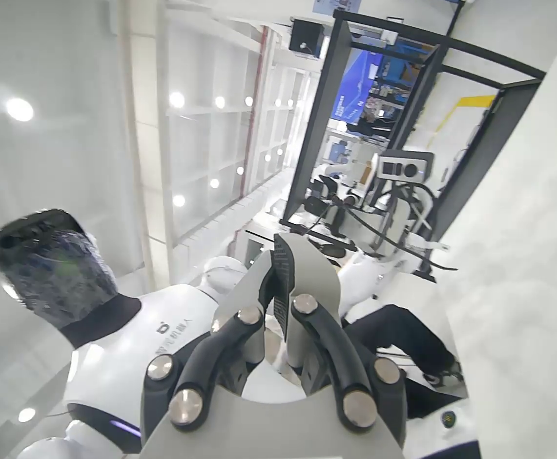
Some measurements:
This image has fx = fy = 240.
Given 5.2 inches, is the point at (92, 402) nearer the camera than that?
no

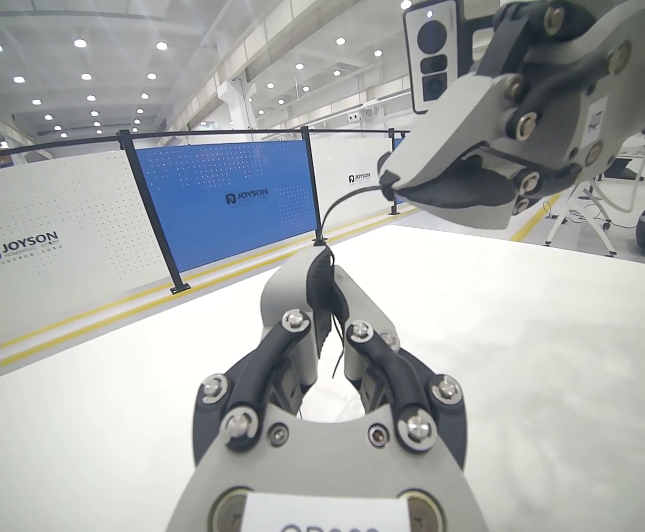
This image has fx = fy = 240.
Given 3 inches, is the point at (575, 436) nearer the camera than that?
no

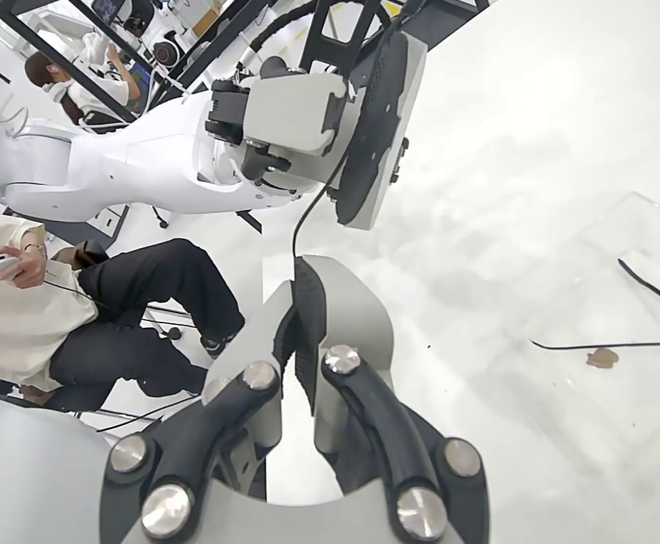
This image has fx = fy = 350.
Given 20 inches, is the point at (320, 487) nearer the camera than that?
yes

